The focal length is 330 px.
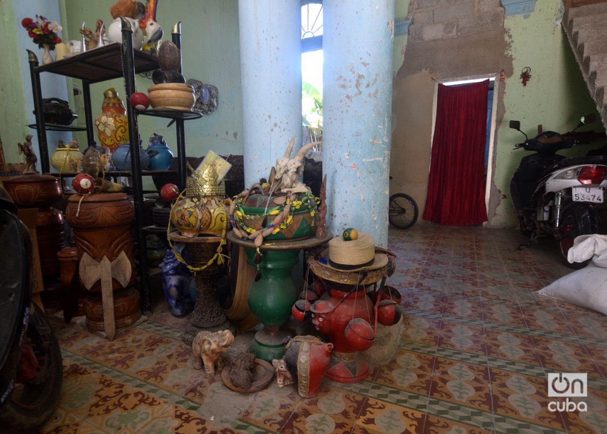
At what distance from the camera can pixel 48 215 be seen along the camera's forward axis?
101 inches

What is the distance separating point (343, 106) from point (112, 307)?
1985 mm

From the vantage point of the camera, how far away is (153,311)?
2516 millimetres

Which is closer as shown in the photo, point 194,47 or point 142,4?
point 142,4

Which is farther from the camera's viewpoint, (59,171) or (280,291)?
(59,171)

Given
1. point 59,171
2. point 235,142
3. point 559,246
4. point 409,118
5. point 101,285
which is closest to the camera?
point 101,285

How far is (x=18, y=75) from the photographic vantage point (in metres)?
3.59

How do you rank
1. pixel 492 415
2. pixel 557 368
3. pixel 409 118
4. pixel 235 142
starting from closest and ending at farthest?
1. pixel 492 415
2. pixel 557 368
3. pixel 409 118
4. pixel 235 142

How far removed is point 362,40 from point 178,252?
1.91 metres

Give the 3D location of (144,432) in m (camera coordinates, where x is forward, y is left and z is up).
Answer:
(1.36, 0.66, -0.90)

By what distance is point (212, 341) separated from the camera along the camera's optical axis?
1693 mm

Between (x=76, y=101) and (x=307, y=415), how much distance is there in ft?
16.4

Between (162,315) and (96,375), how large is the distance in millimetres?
721

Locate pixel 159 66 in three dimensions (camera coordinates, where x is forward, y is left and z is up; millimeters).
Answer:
(2590, 1136, 1184)

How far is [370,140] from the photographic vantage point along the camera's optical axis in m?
2.14

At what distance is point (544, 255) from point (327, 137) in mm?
3316

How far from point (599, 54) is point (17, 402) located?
20.1 ft

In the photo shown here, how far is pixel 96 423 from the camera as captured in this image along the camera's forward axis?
1.42m

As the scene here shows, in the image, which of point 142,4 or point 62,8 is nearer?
point 142,4

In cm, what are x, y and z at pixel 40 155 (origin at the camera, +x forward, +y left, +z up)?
(293, 234, 55)

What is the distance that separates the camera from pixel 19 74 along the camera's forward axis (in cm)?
359

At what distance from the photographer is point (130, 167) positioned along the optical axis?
2.53 m

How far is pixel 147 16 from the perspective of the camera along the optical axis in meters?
2.47
